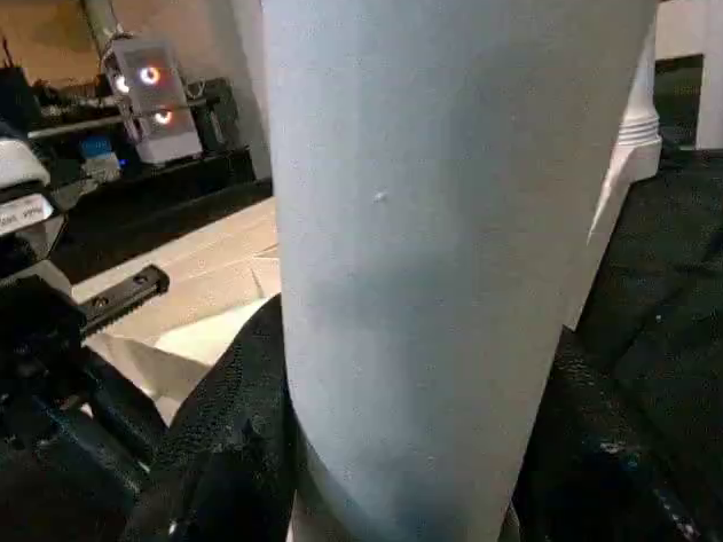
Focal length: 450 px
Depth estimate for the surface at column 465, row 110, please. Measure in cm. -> About 4.4 cm
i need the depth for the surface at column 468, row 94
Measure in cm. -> About 4.4 cm
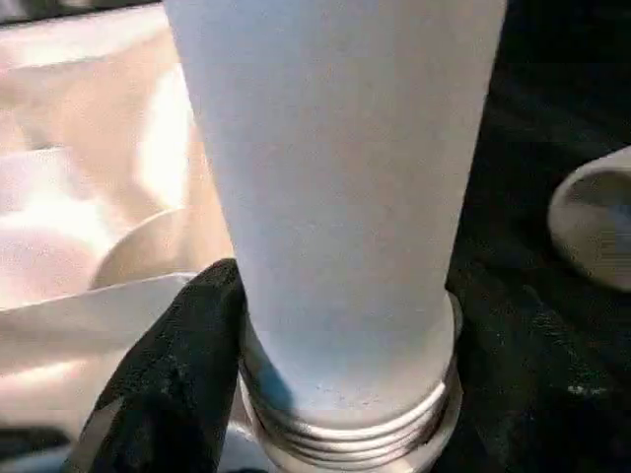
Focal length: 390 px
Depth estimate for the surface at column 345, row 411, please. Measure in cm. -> About 7.5 cm
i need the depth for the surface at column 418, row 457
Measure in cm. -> About 8.2 cm
